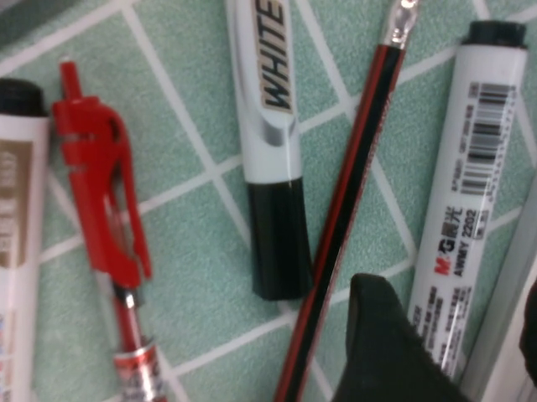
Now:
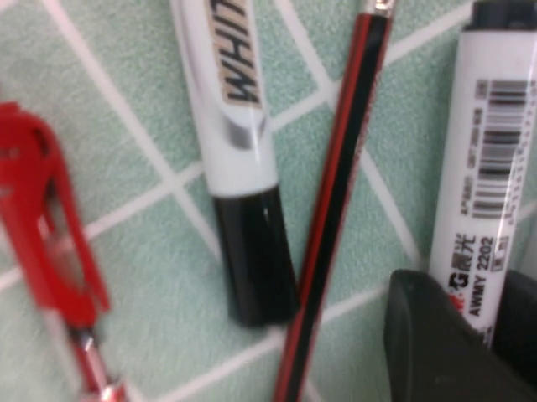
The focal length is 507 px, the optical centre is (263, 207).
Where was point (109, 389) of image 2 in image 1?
[142, 349]
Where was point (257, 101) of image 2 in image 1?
[288, 108]
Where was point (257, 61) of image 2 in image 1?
[291, 75]
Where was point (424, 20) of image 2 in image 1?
[429, 51]
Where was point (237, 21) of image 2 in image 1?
[278, 44]
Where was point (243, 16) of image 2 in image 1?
[283, 40]
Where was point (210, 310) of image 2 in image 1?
[234, 284]
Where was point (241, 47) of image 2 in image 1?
[279, 64]
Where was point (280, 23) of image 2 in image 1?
[312, 47]
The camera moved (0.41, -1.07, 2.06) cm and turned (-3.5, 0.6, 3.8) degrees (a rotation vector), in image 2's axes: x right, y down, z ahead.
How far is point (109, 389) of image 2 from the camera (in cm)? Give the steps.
Match in image 1: (142, 349)
Lens distortion: small
Without the rotation = (142, 349) rotated by (3.5, -0.6, -3.8) degrees = (147, 324)
Disparity in y = 324 - 389 = -65 px
Pixels from centre = 324 - 207 = 117 px
Depth = (focal length * move down - pixels from centre * move ahead) / disparity = (507 * (-1.07) - 117 * 2.06) / (-65) = (-542.49 - 241.02) / (-65) = -783.51 / (-65) = 12.1 cm
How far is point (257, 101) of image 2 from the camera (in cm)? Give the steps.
Match in image 1: (288, 108)
Lens distortion: small
Without the rotation = (288, 108) rotated by (3.5, -0.6, -3.8) degrees = (275, 74)
Disparity in y = 74 - 101 = -27 px
Pixels from centre = 74 - 207 = -133 px
Depth = (focal length * move down - pixels from centre * move ahead) / disparity = (507 * (-1.07) - (-133) * 2.06) / (-27) = (-542.49 - (-273.98)) / (-27) = -268.51 / (-27) = 9.9 cm
